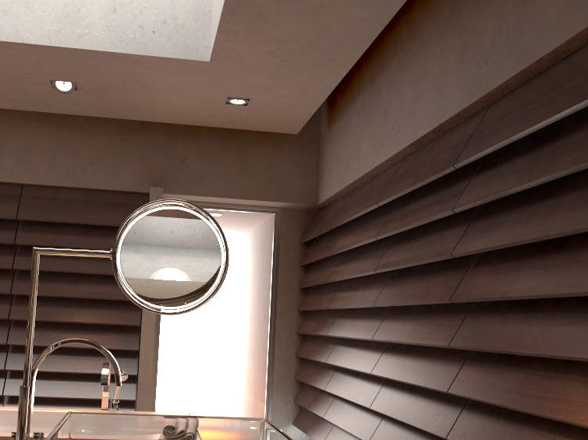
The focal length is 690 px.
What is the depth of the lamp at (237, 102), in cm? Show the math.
Opposite edges: (225, 100), (249, 102)
Physical size ~ 16.1 cm
Size in the image = sqrt((249 - 225)**2 + (102 - 100)**2) = 24 px
Depth = focal length * physical size / size in the image = 690 * 16.1 / 24 = 462.9 cm
